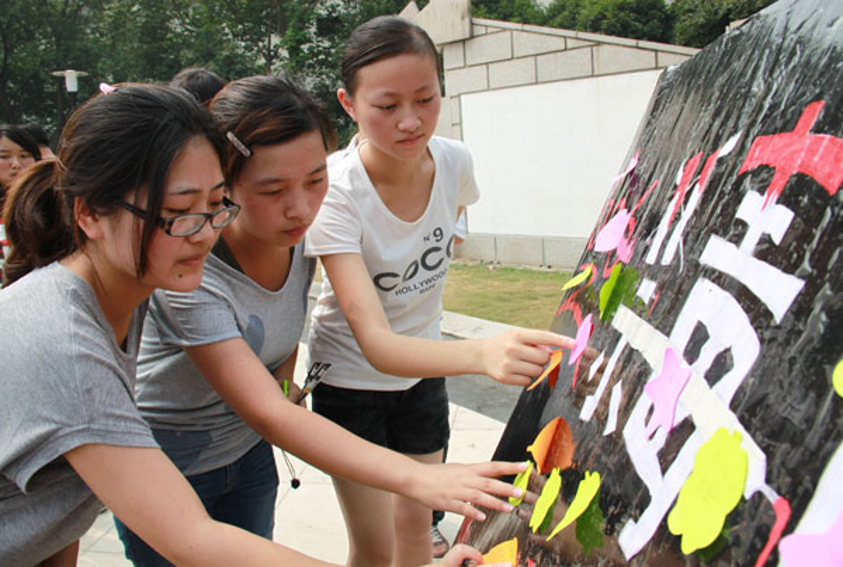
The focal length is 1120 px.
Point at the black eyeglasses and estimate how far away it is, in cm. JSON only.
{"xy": [191, 218], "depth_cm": 130.8}
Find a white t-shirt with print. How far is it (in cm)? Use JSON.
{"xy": [388, 260], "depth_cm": 180.1}
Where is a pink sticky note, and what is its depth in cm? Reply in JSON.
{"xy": [666, 392], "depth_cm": 103.4}
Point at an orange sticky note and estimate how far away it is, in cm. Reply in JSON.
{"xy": [552, 447], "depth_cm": 127.4}
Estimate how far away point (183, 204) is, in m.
1.30
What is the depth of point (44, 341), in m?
1.22
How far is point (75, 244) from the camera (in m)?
1.36
